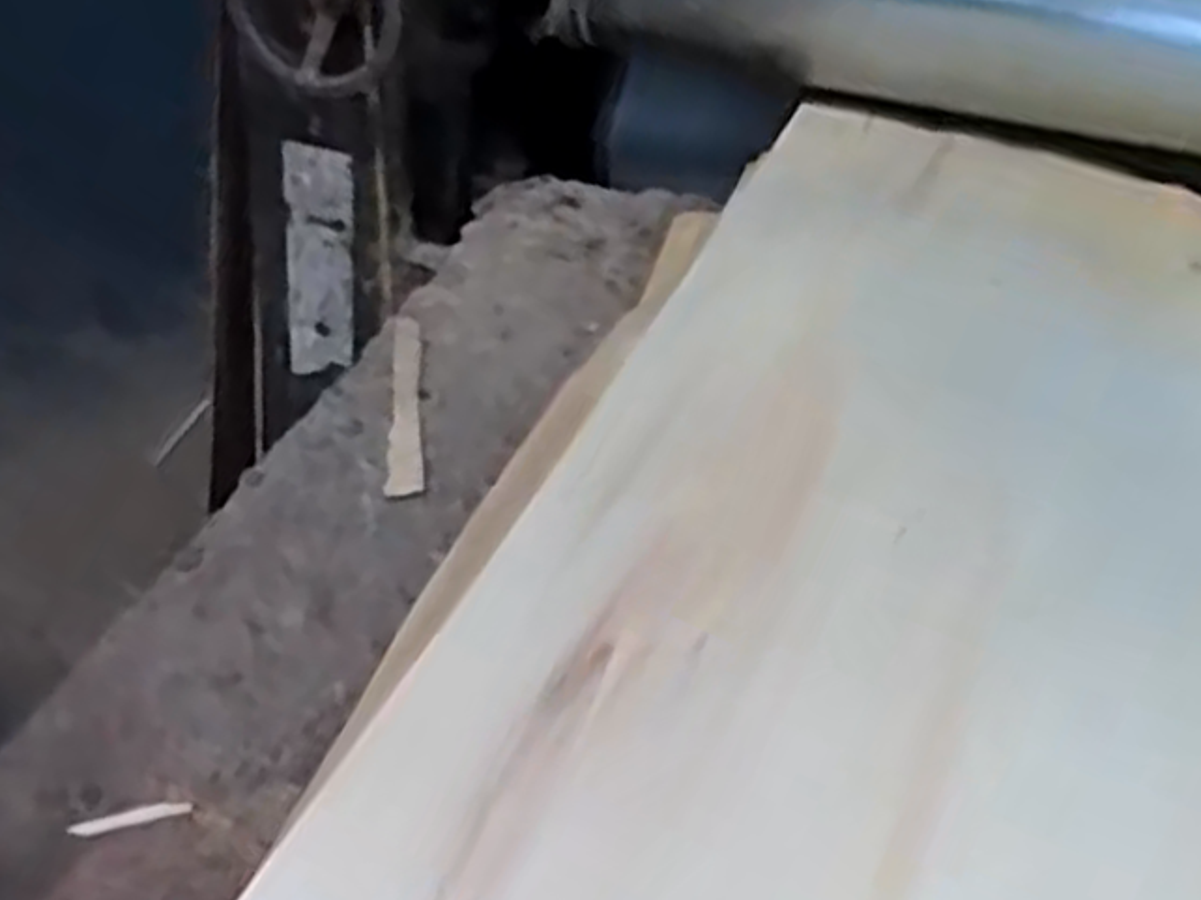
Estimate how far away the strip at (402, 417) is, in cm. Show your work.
Edge pixels: (414, 319), (403, 498)
True size ≈ 14.8 cm
Apparent size = √((414 - 403)² + (498 - 319)²) = 179 px
Focal length ≈ 1330 px
Distance = focal length · true size / apparent size = 1330 · 14.8 / 179 = 110.0 cm
